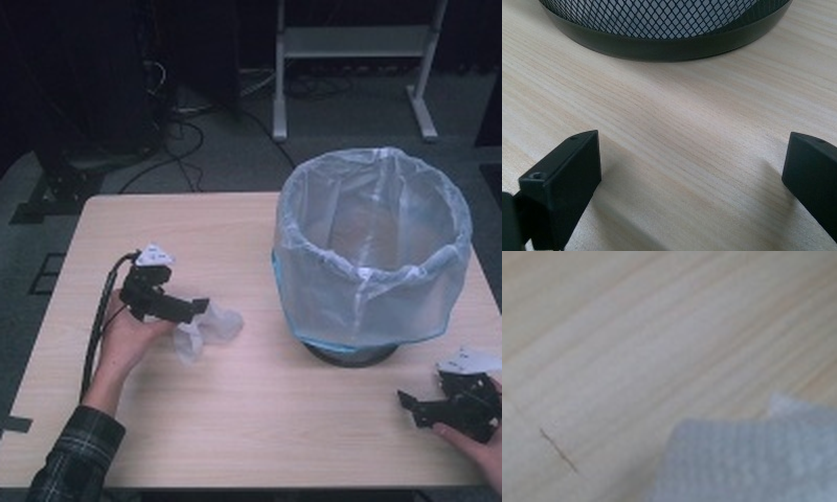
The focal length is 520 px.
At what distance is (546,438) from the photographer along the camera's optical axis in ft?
0.543

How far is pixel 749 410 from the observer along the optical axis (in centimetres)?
18.3

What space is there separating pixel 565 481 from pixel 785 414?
7.8 centimetres

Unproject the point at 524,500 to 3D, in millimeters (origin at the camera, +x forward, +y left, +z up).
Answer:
(153, 44, -38)

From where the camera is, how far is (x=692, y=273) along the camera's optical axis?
0.215 m

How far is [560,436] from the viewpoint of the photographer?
167 millimetres

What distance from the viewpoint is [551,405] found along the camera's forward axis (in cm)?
17.3

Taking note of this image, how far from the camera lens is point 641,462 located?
6.53 inches

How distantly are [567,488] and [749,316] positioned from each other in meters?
0.098

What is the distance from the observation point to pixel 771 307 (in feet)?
0.691

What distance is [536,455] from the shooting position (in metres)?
0.162

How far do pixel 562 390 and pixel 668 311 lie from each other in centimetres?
5.4

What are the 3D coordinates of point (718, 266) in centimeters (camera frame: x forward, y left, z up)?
(21.9, -2.0, 4.6)

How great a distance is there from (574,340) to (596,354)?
0.033 feet

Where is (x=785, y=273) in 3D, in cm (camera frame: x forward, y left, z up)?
(22.3, -4.8, 4.3)

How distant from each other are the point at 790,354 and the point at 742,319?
2.3 centimetres

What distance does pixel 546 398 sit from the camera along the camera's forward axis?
17.4 cm

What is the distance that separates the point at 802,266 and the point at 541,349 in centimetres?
11.7
